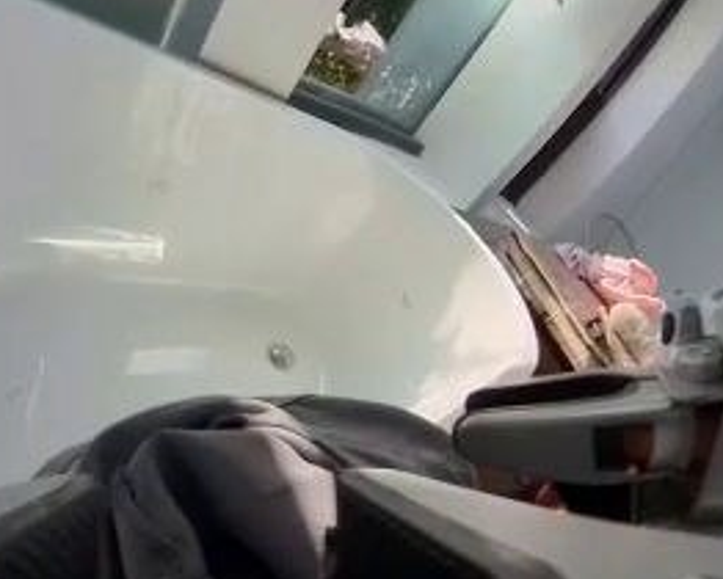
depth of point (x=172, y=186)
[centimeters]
64.6 centimeters
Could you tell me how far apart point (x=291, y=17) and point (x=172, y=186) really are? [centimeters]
34.9 centimeters
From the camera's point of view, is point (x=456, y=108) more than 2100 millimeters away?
no
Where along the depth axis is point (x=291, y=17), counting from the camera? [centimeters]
60.7 centimeters
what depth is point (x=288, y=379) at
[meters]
0.874 meters
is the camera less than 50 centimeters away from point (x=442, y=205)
no
